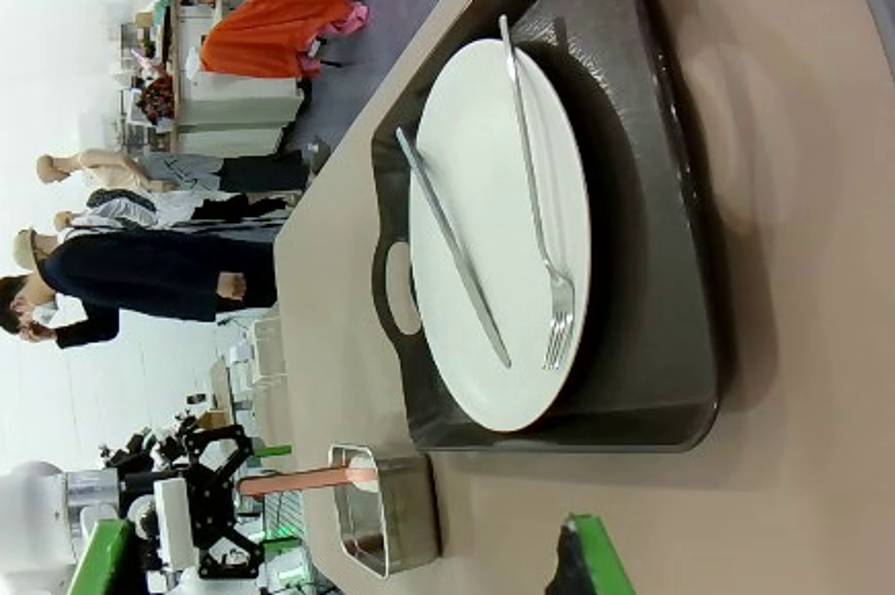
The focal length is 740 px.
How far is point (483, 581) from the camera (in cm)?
59.5
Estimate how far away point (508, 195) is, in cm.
47.0
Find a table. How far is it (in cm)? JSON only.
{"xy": [854, 349], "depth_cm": 24.3}
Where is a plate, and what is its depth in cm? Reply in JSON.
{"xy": [495, 226], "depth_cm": 49.1}
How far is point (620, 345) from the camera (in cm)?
39.2
